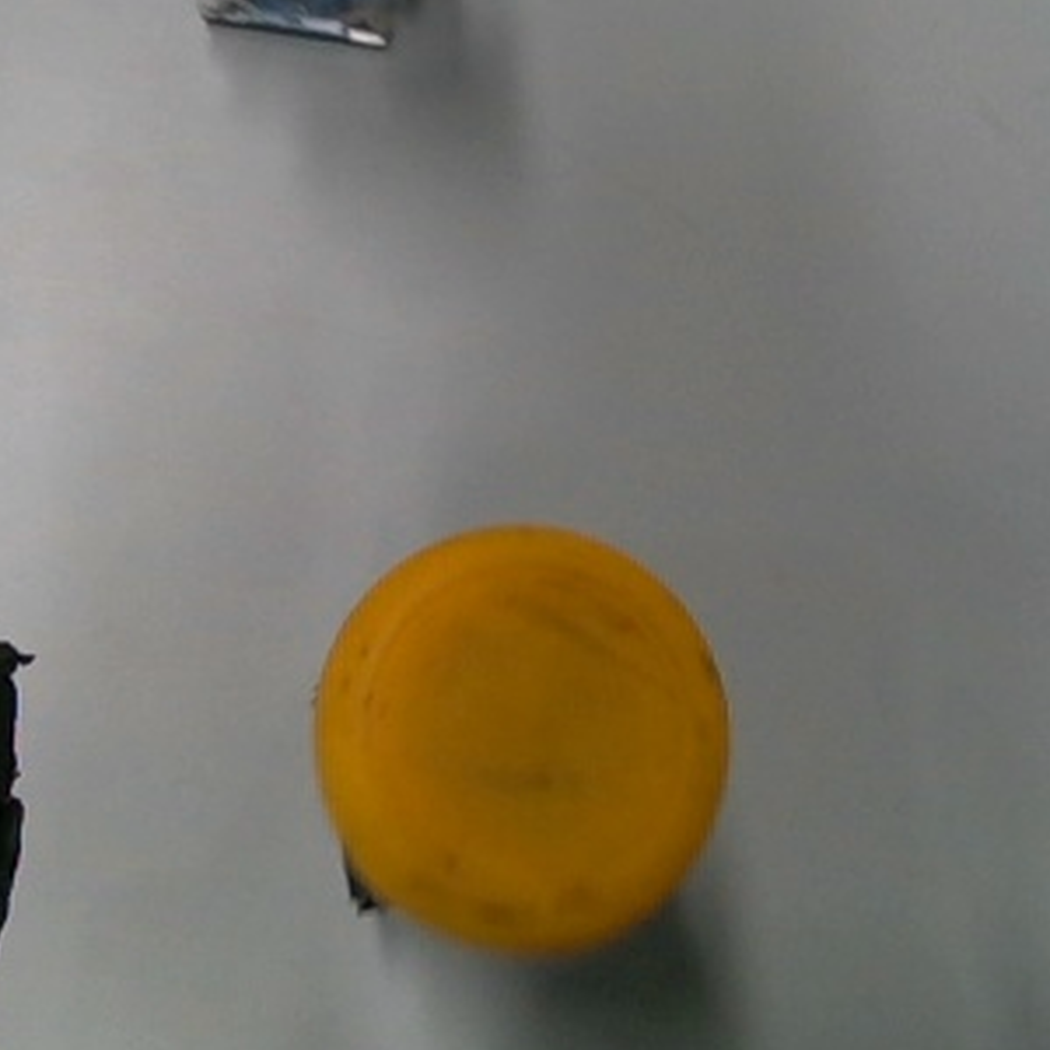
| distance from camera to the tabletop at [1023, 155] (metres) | 0.233 |
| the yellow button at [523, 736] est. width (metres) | 0.036 |
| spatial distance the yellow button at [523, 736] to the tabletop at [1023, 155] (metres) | 0.160 |
